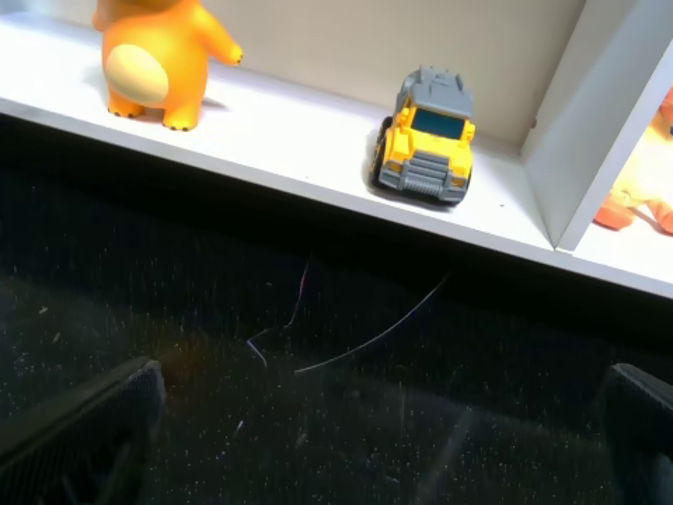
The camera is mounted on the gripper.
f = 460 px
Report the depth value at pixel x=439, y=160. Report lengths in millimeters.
278 millimeters.

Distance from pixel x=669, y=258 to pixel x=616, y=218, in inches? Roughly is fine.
2 inches.

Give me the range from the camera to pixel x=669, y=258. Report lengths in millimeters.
320 millimeters.

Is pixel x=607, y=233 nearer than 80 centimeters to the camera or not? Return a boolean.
True

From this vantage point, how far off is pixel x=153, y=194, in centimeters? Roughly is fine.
42 centimeters.

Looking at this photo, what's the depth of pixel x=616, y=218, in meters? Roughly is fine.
0.34 meters.

